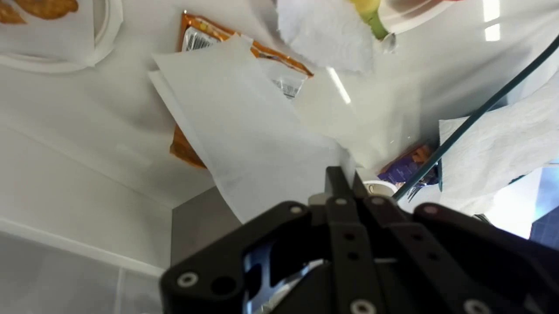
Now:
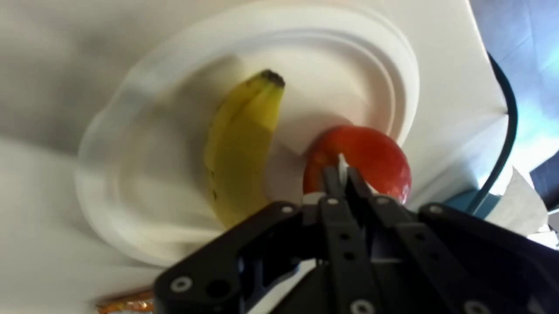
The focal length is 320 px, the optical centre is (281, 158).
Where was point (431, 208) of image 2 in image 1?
on the gripper
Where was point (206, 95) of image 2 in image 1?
out of view
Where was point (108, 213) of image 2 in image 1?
out of view
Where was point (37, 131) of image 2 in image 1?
out of view
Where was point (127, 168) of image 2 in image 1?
out of view
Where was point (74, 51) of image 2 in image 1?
out of view
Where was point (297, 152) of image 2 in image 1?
out of view
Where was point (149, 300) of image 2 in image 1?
on the gripper
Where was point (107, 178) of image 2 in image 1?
out of view
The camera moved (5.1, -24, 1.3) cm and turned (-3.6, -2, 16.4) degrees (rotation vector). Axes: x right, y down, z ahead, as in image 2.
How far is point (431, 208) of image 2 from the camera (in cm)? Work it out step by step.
In image 1: it moves with the camera, so can't triangulate
Depth: about 12.2 cm
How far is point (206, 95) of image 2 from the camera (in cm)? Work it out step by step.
In image 1: out of view, so can't triangulate
Depth: about 17.1 cm
